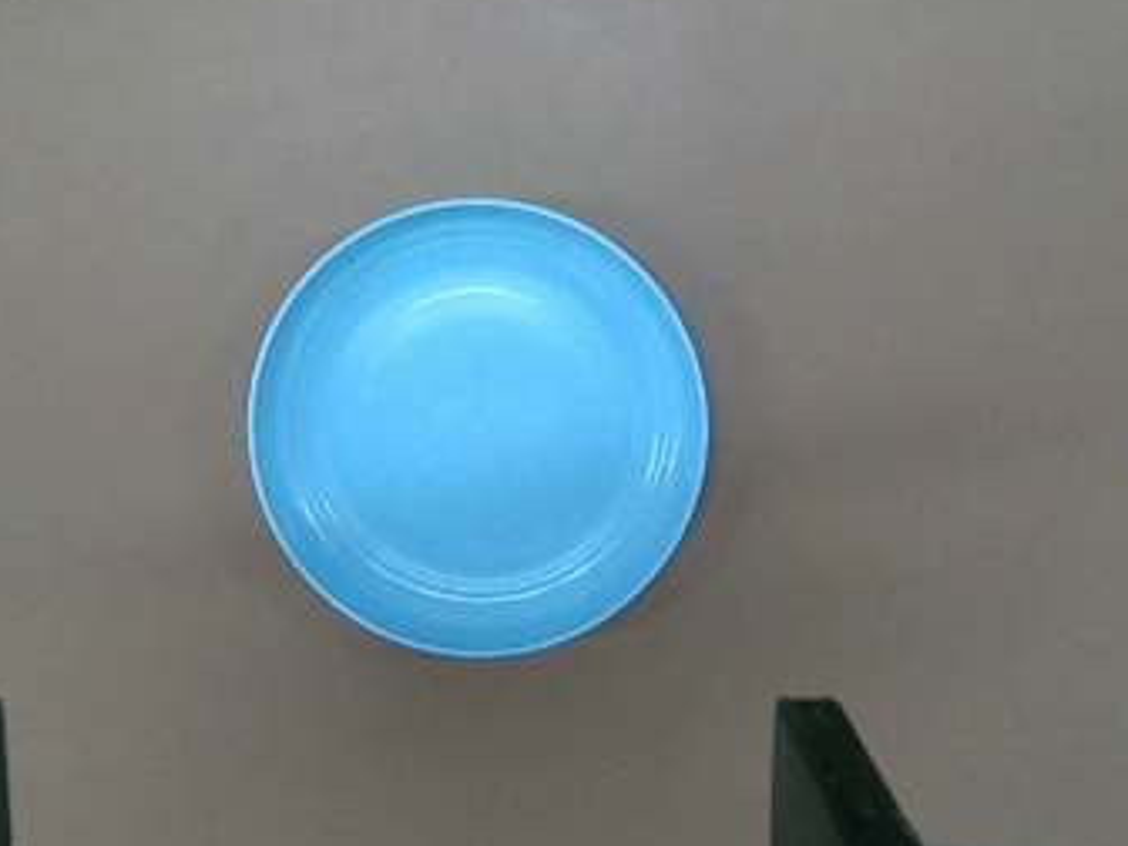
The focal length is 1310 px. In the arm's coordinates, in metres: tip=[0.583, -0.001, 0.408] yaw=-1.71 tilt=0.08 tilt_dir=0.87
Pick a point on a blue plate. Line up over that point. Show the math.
Blue plate: at (478, 387)
Going straight down, the gripper lands at: (516, 329)
Gap right in the picture ~ -0.017 m
Gap up in the picture ~ -0.026 m
Picture right, in the arm's axes = (cos(yaw), sin(yaw)) = (cos(-1.71), sin(-1.71)) = (-0.139, -0.990)
Picture up, in the arm's axes = (-sin(yaw), cos(yaw)) = (0.990, -0.139)
Move = gap right * picture right + gap up * picture up = -0.017 * (-0.139, -0.990) + (-0.026) * (0.990, -0.139) = (-0.023, 0.020) m
New position = tip + move = (0.583, -0.001) + (-0.023, 0.020) = (0.560, 0.019) m
Distance to move = sqrt((-0.023)**2 + 0.020**2) = 0.030 m
Already lined up (within 0.02 m)? 0.030 >= 0.02, so no
